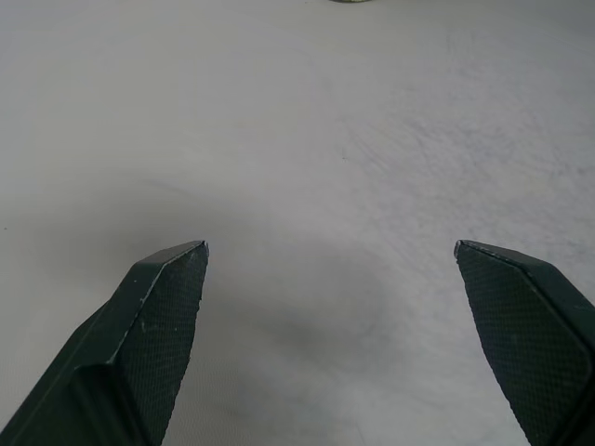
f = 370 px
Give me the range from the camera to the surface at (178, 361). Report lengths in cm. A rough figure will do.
approx. 8cm
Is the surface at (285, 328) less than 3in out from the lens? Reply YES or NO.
NO
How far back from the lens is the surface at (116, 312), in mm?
approx. 63mm
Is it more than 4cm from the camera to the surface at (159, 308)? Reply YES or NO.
YES
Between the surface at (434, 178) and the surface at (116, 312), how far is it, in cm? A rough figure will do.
approx. 16cm
